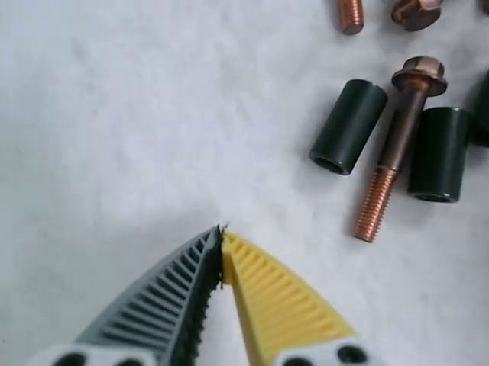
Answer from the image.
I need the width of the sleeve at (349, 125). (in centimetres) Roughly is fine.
~2 centimetres
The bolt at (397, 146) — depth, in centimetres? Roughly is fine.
~14 centimetres
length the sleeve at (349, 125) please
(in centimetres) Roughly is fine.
~4 centimetres
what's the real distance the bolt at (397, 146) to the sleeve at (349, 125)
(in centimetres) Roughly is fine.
~2 centimetres
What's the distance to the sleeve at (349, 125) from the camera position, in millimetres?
~133 millimetres
